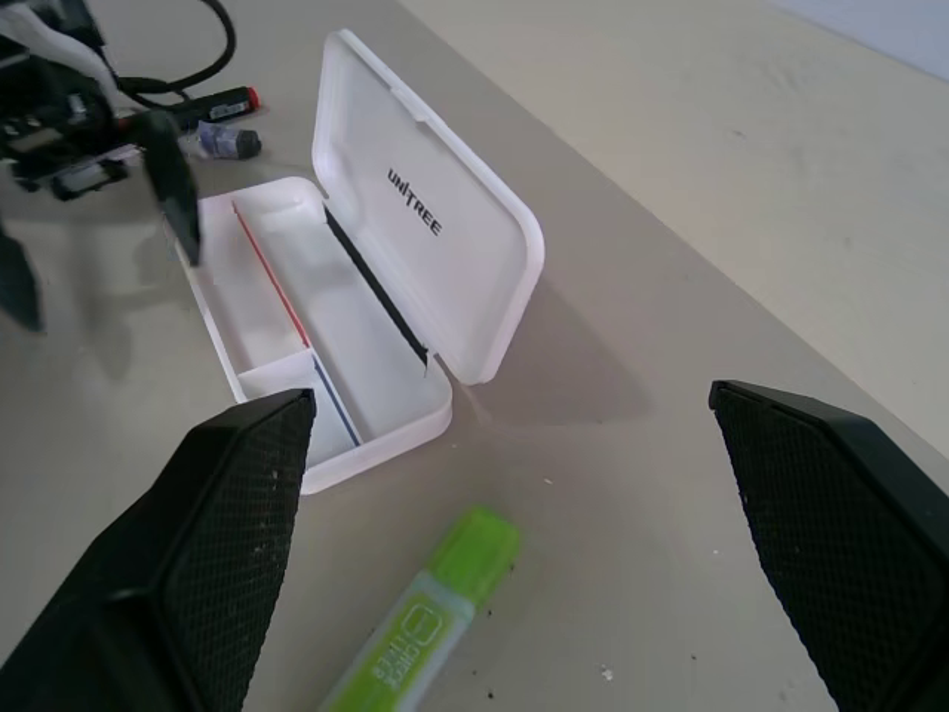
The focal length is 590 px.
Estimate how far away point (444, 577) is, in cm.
20.8
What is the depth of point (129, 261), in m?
0.317
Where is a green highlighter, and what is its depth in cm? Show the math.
Pixel: (404, 656)
Opposite edges: (397, 604), (454, 644)
Span in the image = √((454 - 397)² + (644 - 604)²) = 70 px
Actual span ≈ 2.4 cm
Distance from the camera = focal length × actual span / span in the image = 590 × 2.4 / 70 = 20.2 cm
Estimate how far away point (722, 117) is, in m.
0.461
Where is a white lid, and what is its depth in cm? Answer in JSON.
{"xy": [450, 241], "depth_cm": 25.5}
